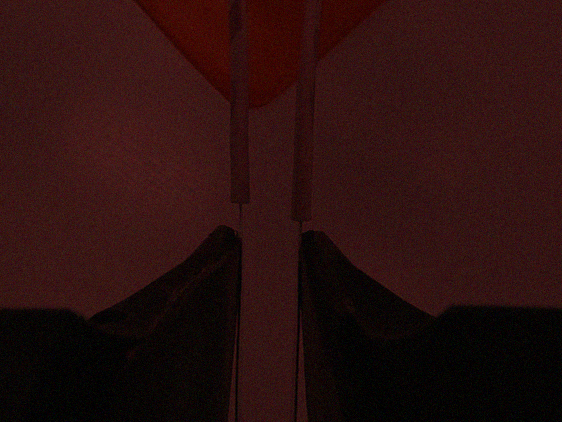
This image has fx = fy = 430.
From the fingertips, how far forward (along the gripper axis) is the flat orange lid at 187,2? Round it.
approximately 0.19 m
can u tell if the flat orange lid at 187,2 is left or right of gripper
left
